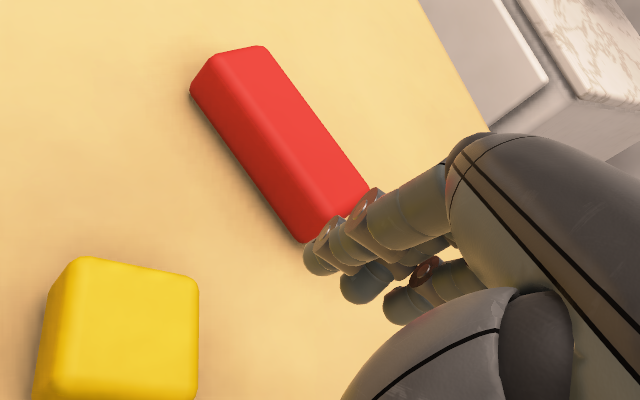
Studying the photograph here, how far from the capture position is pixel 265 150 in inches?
14.19

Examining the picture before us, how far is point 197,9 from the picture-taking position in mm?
438

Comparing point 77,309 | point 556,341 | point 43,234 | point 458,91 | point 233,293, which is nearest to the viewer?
point 556,341

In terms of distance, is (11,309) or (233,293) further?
(233,293)

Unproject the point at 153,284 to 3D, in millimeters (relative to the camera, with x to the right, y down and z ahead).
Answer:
(-72, 37, 256)

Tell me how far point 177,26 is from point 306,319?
223 mm

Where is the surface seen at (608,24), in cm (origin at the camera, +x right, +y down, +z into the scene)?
(67.2, -40.9, 137.4)

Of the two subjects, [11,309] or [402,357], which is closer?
[402,357]

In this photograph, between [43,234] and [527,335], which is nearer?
[527,335]

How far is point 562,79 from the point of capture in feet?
3.530

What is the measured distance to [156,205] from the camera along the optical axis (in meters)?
0.327

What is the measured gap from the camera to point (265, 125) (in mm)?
358

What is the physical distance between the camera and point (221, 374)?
29.9 cm

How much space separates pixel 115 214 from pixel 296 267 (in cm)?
11.5

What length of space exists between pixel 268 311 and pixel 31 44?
201 millimetres

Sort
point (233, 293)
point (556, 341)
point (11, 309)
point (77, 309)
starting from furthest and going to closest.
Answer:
point (233, 293)
point (11, 309)
point (77, 309)
point (556, 341)

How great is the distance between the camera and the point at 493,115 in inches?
44.88

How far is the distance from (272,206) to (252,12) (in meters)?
0.190

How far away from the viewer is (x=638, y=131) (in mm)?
1433

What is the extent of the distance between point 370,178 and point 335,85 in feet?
0.302

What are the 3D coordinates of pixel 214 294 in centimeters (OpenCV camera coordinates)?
(-5.7, 5.1, 32.1)

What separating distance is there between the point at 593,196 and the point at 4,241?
0.837ft

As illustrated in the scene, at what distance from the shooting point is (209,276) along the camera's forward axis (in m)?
0.325
